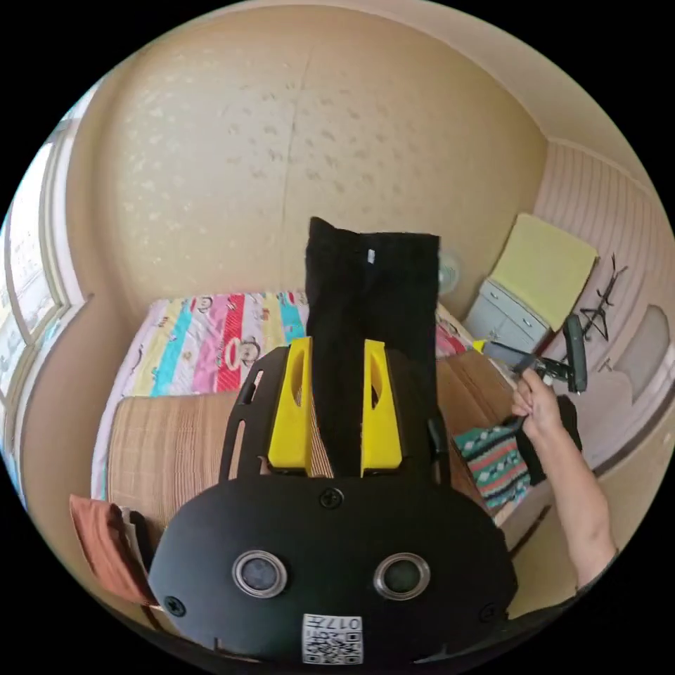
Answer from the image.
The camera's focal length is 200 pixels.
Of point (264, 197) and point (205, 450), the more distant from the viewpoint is point (264, 197).
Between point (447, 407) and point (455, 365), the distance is 13.5 in.
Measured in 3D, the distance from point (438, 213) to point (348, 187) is 33.1 in.
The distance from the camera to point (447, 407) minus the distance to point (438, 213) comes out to -19.7 in.
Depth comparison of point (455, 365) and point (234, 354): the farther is point (455, 365).
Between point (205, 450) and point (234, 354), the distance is 19.3 in.
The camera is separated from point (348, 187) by 44.0 in.
